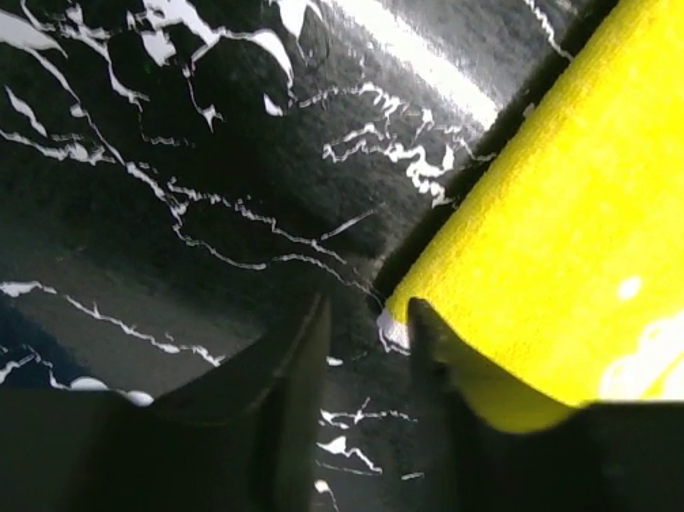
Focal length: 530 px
> How far is the yellow towel at (618, 182) from where the picture was taken, in inches? Answer in a sentence.
I'd say 6.3 in.
> How far is the point at (374, 340) from where the picture was taken, in inches? Answer in a sentence.
I'd say 7.1 in.
> How far is the point at (211, 27) from where the picture was taken, in inches? Answer in a sentence.
I'd say 5.1 in.
